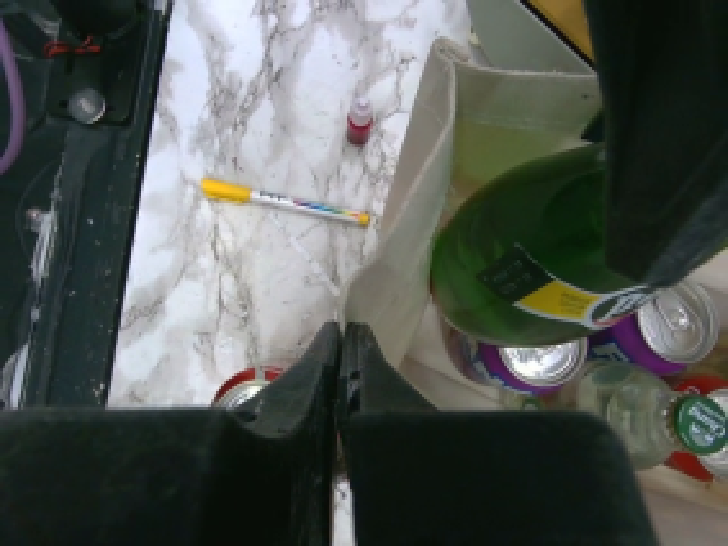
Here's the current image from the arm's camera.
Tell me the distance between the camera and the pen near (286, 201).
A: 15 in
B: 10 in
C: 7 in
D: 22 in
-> A
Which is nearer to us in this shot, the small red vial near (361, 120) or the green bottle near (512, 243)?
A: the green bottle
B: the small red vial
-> A
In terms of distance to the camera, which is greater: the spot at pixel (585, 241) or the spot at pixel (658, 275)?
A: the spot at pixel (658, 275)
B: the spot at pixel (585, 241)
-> B
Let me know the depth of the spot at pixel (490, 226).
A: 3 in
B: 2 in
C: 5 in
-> C
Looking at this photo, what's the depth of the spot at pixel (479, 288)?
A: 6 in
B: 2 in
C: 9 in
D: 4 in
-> A
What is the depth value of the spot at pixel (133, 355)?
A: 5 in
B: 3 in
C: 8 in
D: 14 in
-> D
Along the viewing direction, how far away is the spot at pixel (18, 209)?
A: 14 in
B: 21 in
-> A
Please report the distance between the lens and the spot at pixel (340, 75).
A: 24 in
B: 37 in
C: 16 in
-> C
